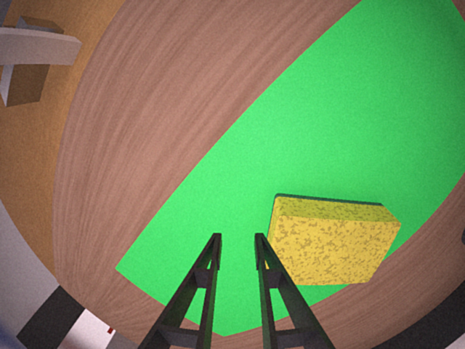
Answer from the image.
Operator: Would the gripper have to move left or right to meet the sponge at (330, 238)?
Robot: Confirmed: right.
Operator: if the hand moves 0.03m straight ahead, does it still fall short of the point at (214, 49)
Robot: yes
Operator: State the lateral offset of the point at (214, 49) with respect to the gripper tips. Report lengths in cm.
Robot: I'd say 1.9cm to the left.
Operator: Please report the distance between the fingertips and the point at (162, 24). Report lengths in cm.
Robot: Close to 17.9cm.
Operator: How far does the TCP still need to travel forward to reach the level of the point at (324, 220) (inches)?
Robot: 0.7in.
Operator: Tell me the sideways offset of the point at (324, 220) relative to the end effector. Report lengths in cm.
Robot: Around 6.0cm to the right.
